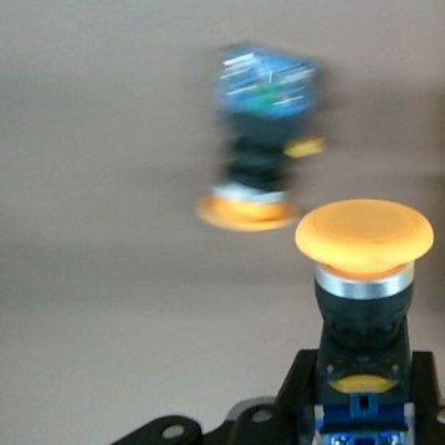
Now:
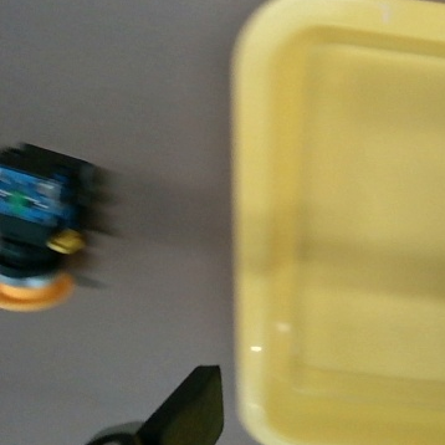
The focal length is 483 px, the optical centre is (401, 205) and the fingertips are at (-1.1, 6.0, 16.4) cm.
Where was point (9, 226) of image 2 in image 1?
[247, 129]
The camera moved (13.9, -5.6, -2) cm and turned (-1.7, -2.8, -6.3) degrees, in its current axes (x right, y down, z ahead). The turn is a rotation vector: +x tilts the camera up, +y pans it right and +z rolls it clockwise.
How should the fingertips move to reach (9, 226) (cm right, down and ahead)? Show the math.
In image 1: (247, 129)
Lens distortion: small
Corrected for the turn = (247, 129) rotated by (1.7, 2.8, 6.3) degrees = (282, 100)
Shift in x = 282 - 9 = 273 px
Pixels from centre = 282 - 401 = -119 px
Depth = (focal length × move right - pixels from centre × move ahead) / shift = (483 × 13.9 - (-119) × (-2)) / 273 = (6713.7 - 238) / 273 = 6475.7 / 273 = 23.7 cm
Right of the camera ≈ -19.5 cm
Down from the camera ≈ 1.0 cm
From the fingertips = (right, down, depth) - fingertips = (-19.5, 1.0, 23.7) - (-1.1, 6.0, 16.4) = (-18.4, -5.0, 7.3) cm
If I closed now, would that point be between the fingertips? no
